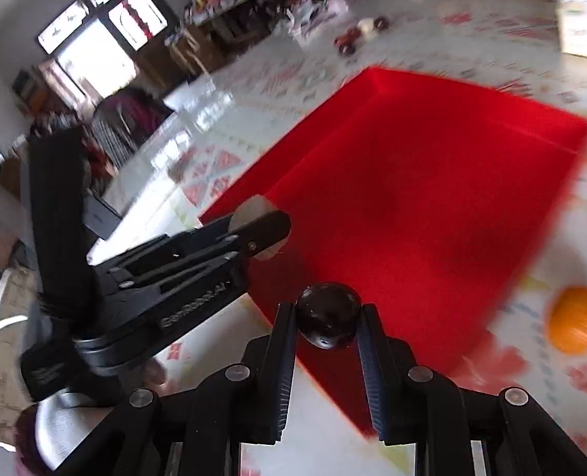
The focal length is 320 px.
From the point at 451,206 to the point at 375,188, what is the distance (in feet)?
0.213

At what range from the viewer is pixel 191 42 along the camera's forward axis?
12.115ft

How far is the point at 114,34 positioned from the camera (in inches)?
141.45

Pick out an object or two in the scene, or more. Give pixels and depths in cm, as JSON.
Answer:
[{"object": "tray", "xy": [432, 182], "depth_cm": 21.7}]

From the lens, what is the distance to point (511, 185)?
7.05 inches

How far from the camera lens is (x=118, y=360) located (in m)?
0.106

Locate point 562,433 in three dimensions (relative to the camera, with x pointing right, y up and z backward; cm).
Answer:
(6.0, -4.6, -4.2)

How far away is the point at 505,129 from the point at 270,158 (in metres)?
0.211

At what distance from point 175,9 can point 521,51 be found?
5489 millimetres

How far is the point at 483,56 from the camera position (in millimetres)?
274

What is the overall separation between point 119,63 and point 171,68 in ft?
2.901

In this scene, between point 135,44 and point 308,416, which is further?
point 135,44

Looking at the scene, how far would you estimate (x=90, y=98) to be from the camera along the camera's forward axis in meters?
3.816

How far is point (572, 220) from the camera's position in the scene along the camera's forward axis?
14.4cm

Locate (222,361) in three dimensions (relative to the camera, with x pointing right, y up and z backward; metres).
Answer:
(-0.055, -0.094, -0.227)

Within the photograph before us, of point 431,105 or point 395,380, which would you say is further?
point 431,105

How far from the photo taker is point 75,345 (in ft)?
0.335
